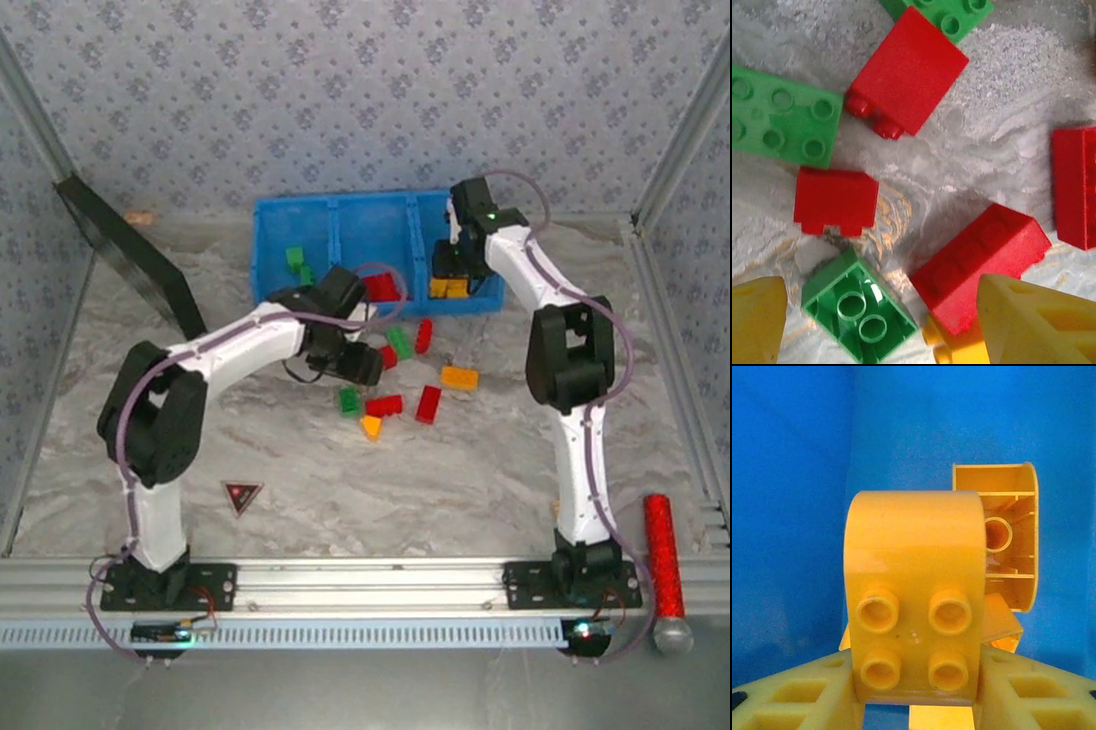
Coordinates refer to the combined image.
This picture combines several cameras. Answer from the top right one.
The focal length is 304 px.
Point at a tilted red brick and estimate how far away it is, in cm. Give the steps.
Pixel: (977, 264)
Edges: (929, 310), (1034, 219)
Size in the image = sqrt((1034 - 929)^2 + (310 - 219)^2) = 139 px
Physical size: about 6.3 cm
Depth = focal length * physical size / size in the image = 304 * 6.3 / 139 = 13.8 cm
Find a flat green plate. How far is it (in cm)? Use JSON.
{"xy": [753, 110], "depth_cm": 11.6}
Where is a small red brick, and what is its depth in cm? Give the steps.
Pixel: (836, 200)
Edges: (795, 199), (876, 207)
Size in the image = sqrt((876 - 795)^2 + (207 - 199)^2) = 81 px
Physical size: about 3.1 cm
Depth = focal length * physical size / size in the image = 304 * 3.1 / 81 = 11.6 cm
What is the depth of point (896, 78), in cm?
11.4
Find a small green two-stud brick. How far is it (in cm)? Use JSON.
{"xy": [856, 313], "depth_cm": 13.6}
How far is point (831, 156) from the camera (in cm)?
14.5
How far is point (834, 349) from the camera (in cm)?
16.0
